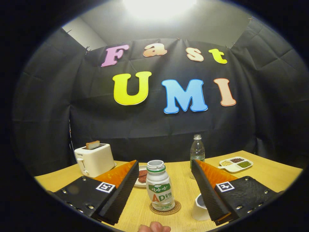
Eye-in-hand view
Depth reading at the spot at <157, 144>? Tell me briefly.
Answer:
The spot at <157, 144> sits about 0.704 metres away.
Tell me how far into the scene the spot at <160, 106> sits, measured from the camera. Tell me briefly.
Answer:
I'd say 0.745 metres.
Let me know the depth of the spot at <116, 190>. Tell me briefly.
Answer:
Roughly 0.064 metres.
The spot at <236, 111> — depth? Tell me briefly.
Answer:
Looks like 0.712 metres.
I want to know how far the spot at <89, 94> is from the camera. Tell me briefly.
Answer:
Looks like 0.762 metres.
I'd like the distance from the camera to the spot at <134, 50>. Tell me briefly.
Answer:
The spot at <134, 50> sits about 0.829 metres away.
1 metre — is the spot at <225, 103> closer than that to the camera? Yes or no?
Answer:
yes
